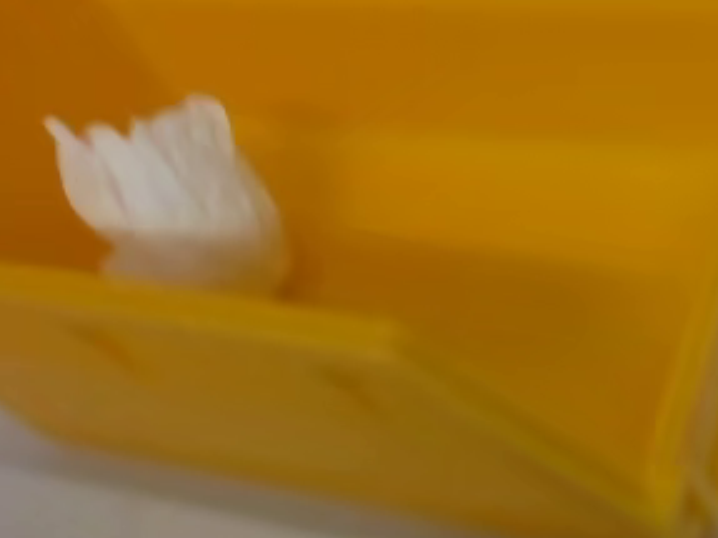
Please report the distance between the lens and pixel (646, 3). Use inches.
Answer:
14.1 inches
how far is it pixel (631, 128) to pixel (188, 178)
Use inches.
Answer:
4.5 inches
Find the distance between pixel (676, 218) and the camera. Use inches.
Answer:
15.3 inches
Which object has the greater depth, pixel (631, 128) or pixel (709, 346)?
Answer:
pixel (631, 128)
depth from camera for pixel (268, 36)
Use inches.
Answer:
16.7 inches
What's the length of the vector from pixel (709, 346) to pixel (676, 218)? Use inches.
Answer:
3.5 inches
